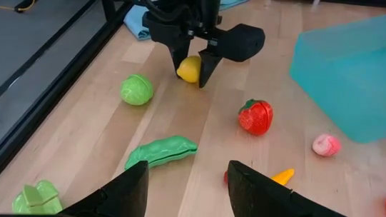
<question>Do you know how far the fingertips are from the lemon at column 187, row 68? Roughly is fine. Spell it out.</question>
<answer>twenty-nine centimetres</answer>
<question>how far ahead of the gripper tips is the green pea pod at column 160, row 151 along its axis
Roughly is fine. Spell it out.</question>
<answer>seventeen centimetres</answer>
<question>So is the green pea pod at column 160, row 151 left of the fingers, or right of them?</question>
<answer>left</answer>
